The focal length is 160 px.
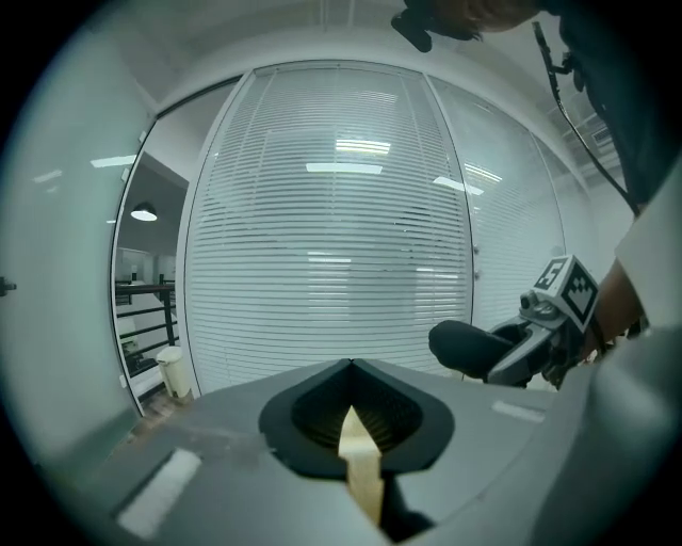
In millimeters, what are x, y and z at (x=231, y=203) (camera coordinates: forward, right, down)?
(495, -410, -262)

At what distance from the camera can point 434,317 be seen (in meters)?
0.523

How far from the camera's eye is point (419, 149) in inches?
21.10

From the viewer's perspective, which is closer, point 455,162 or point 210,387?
point 210,387

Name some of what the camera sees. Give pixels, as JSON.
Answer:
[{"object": "case", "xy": [468, 347]}]

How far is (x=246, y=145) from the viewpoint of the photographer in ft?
1.646

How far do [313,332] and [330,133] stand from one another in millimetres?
753

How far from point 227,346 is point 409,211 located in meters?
0.816

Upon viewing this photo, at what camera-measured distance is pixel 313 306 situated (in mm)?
505

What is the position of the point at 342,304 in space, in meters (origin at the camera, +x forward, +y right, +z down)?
(0.510, -0.002, 0.097)

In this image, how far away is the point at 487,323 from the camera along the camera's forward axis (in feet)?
1.728

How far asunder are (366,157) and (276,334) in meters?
0.713

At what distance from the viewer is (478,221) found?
1.748 feet

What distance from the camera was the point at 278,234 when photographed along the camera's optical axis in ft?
1.656

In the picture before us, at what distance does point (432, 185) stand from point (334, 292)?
1.821 feet

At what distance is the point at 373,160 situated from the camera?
527mm
